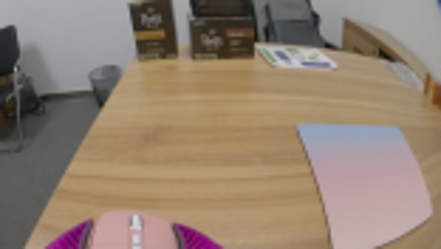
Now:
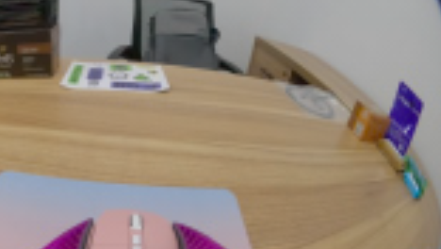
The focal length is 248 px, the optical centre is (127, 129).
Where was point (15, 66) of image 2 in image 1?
[223, 48]
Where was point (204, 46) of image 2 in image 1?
[312, 30]
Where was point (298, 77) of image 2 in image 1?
[384, 54]
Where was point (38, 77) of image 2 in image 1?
[243, 58]
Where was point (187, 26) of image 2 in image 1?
[296, 13]
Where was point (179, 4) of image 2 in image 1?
out of view
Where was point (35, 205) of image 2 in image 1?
[332, 141]
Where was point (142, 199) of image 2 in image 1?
[371, 132]
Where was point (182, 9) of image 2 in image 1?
out of view
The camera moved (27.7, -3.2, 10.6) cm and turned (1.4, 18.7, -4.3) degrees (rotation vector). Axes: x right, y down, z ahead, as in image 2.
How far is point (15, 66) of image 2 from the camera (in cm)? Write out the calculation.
Match in image 1: (223, 48)
Lens distortion: too large to triangulate
Depth by eye ≈ 44.9 cm
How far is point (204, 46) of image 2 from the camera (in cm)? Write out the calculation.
Match in image 1: (312, 30)
Lens distortion: too large to triangulate
Depth by eye ≈ 108.9 cm
